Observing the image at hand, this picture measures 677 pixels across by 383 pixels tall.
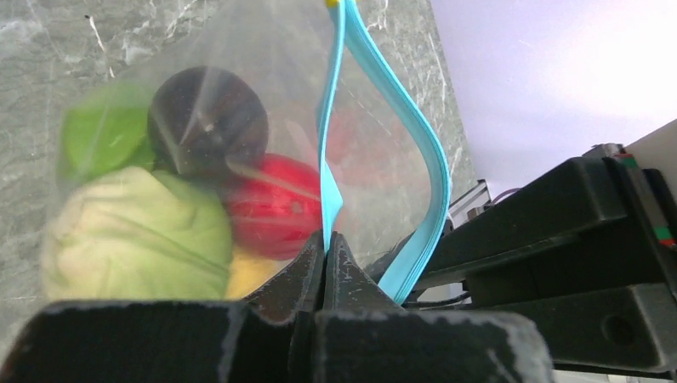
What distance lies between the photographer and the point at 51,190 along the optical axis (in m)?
0.261

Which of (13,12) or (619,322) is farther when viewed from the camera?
(13,12)

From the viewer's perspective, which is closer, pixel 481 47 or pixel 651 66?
pixel 651 66

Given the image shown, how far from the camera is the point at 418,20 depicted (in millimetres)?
663

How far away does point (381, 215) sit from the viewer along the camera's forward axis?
498mm

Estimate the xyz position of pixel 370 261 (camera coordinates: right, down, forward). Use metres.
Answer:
(0.042, 0.093, 0.481)

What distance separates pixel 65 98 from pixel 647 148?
0.345 metres

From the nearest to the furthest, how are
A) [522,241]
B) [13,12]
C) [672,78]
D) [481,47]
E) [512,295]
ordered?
[522,241] < [512,295] < [13,12] < [672,78] < [481,47]

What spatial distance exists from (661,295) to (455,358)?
0.328ft

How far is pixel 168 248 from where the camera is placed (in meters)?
0.218

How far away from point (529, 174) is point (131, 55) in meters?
0.665

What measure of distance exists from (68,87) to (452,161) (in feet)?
1.907

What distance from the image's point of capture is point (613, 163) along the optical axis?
4.29 inches

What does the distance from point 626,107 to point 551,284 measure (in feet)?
1.947

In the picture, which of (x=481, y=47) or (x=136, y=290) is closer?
(x=136, y=290)

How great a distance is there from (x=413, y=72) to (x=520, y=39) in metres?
0.200

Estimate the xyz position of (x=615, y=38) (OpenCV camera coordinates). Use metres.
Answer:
(0.423, -0.234, 0.549)

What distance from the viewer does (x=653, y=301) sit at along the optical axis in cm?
9.3

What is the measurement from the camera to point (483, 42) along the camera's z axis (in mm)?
674

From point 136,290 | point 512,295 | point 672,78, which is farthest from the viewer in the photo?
point 672,78

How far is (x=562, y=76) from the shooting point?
0.608 meters

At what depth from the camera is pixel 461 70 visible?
717 millimetres

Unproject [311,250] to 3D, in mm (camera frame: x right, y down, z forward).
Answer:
(-8, 19, 117)
